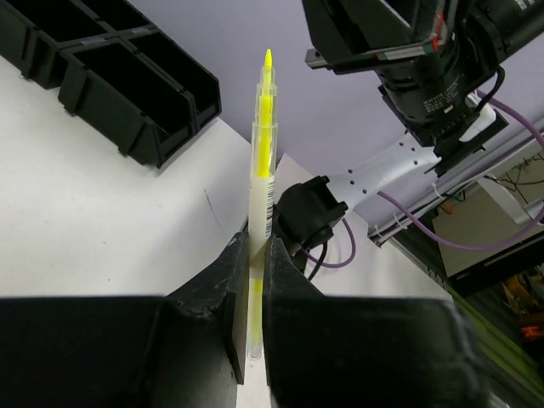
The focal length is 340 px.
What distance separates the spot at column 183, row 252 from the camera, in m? 0.446 metres.
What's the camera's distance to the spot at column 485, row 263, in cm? 286.7 centimetres.
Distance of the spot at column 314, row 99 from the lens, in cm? 68.9 centimetres.
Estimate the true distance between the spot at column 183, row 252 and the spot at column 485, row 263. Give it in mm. 3152 millimetres.
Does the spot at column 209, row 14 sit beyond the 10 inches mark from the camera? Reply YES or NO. YES.
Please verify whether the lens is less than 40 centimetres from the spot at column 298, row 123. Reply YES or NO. NO.
